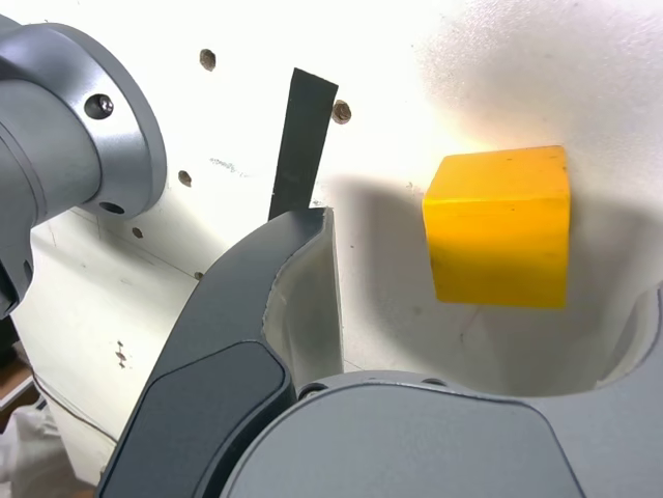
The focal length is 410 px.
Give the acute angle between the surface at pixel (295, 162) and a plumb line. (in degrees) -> 89
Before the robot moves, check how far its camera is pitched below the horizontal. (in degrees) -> 49
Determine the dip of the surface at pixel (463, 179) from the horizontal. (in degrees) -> 89
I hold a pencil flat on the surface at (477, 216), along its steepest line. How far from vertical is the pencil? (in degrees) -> 88
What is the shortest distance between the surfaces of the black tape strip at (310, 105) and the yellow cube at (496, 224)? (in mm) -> 49
